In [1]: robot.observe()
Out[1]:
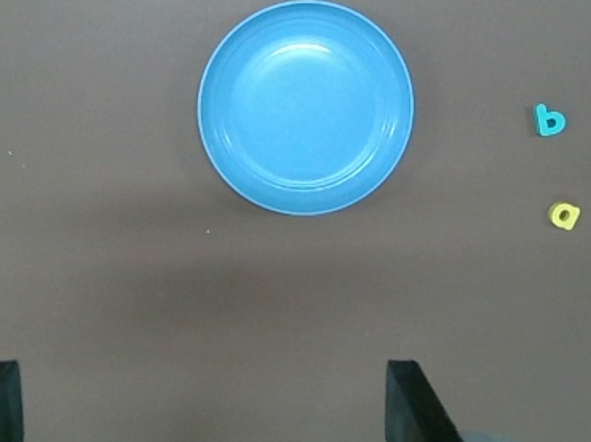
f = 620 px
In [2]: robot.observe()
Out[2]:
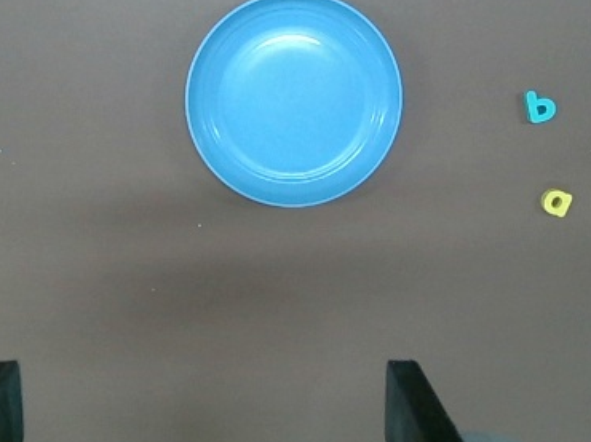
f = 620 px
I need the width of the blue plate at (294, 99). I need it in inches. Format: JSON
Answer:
{"answer_in": 7.7}
